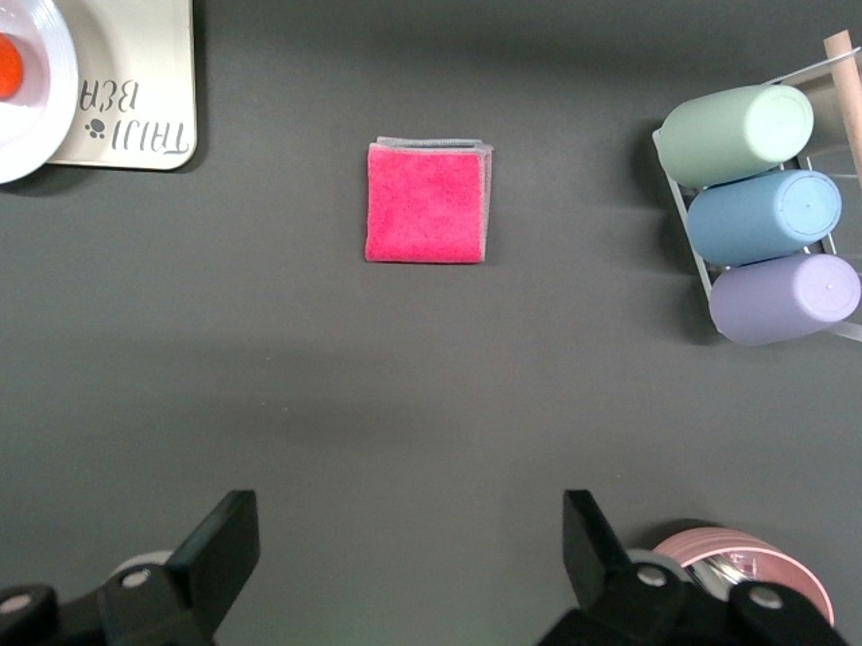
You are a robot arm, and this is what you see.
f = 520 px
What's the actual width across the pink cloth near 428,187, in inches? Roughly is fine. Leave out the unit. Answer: 5
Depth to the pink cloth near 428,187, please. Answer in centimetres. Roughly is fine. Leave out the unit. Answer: 51
